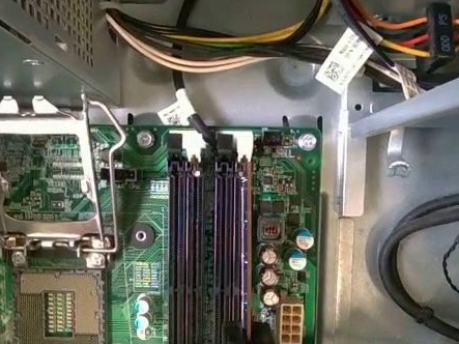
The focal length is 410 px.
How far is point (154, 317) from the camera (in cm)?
18.8
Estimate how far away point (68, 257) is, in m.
0.184
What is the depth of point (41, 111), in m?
0.155
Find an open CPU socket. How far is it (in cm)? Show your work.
Location: (58, 312)
Opposite edges: (16, 313), (103, 313)
Apparent size = 103 - 16 = 87 px
Physical size ≈ 4.0 cm
Distance = focal length * physical size / apparent size = 410 * 4.0 / 87 = 18.9 cm
